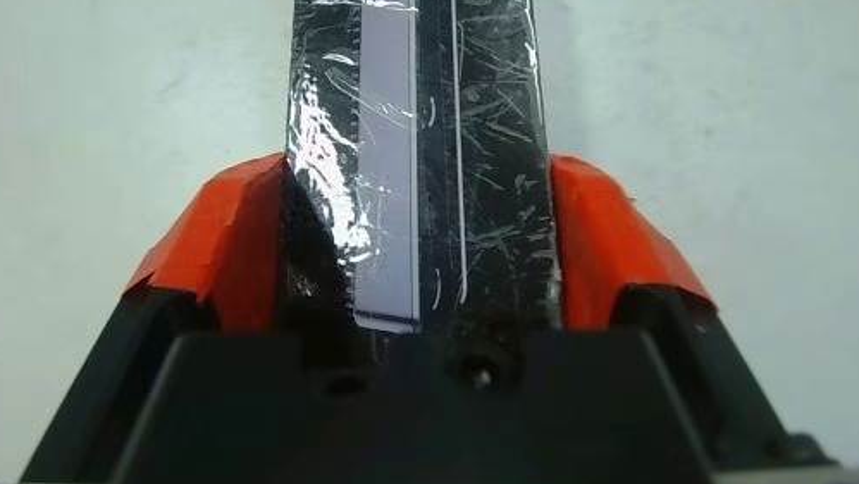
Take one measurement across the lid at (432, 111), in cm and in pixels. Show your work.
True span ≈ 5.6 cm
Opposite edges: (290, 119), (539, 105)
Apparent span = √((539 - 290)² + (119 - 105)²) = 249 px
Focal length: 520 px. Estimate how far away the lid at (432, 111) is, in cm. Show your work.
Depth = focal length × true span / apparent span = 520 × 5.6 / 249 = 11.7 cm
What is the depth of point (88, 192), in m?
0.14
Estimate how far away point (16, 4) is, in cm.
16.8
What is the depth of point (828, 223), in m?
0.12
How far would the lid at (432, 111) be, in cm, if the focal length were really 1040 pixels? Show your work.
Depth = focal length × true span / apparent span = 1040 × 5.6 / 249 = 23.4 cm
